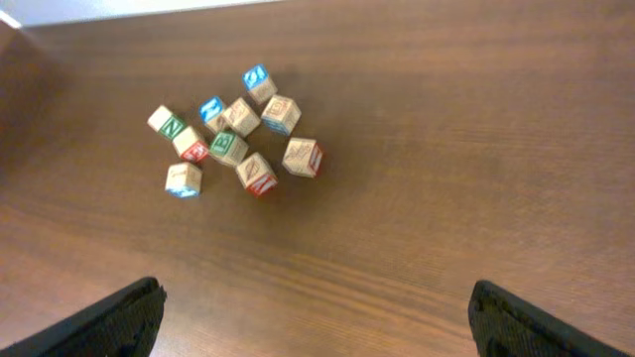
**What's the block at x=256, y=177's width?**
0.035 m

**Camera distance of the block at x=256, y=177?**
0.352 m

